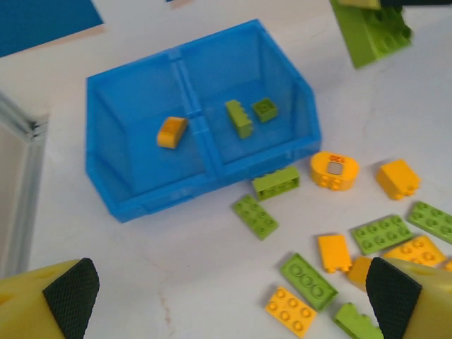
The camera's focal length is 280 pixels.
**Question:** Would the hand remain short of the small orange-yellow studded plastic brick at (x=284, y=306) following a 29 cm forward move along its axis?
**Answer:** No

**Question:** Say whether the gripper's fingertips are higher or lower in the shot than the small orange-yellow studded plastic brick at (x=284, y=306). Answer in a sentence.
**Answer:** The gripper's fingertips are higher in the shot.

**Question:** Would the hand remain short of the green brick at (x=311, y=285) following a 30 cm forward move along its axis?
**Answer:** No

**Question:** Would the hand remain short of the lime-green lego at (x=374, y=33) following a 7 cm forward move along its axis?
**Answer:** Yes

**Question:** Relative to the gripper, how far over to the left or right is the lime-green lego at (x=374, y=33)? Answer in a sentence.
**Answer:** Relative to the jaws, the side-to-side position of the lime-green lego at (x=374, y=33) is 9.0 cm to the right.

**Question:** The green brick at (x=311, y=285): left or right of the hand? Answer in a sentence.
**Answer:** To grasp the green brick at (x=311, y=285), the jaws have to slide right.

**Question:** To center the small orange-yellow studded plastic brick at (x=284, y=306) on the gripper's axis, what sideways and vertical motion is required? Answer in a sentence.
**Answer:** The alignment correction needed for the small orange-yellow studded plastic brick at (x=284, y=306) in gripper coordinates is 6.3 cm to the right and 20.0 cm down.

